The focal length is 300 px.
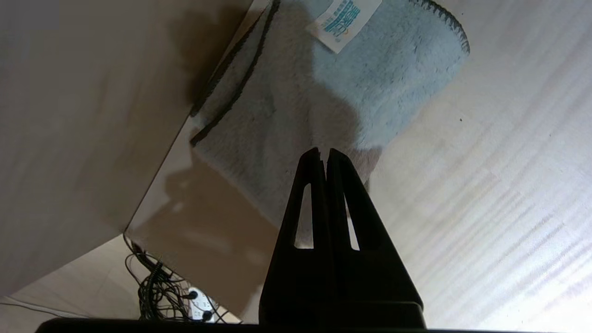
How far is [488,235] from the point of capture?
0.651ft

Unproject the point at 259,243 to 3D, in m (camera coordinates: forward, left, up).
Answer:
(0.222, 0.028, -0.053)

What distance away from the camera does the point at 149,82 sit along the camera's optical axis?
6.20 inches

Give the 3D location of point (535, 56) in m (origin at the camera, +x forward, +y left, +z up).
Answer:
(0.175, -0.138, 0.067)

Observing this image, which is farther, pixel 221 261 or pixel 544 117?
pixel 221 261

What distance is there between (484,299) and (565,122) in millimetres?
125

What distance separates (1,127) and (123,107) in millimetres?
55

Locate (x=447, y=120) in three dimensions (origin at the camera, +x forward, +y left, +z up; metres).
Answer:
(0.189, -0.093, 0.031)

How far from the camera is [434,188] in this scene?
0.648 feet

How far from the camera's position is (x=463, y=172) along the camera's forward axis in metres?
0.19

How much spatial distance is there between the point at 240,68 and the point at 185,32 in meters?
0.03

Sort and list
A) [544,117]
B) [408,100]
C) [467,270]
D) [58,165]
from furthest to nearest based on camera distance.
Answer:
[467,270], [544,117], [408,100], [58,165]

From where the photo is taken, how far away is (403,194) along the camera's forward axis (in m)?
0.20

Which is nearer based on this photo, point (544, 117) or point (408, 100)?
point (408, 100)

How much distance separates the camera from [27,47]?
0.09 meters

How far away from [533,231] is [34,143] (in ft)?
0.89

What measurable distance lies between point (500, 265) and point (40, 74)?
0.26 metres

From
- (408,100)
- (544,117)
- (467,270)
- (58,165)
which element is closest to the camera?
(58,165)

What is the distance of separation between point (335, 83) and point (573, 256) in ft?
0.63

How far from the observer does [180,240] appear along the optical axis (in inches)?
9.06

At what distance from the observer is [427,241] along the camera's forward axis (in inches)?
8.07

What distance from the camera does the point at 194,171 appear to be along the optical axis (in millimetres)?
218

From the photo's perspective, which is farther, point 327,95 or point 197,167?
point 197,167
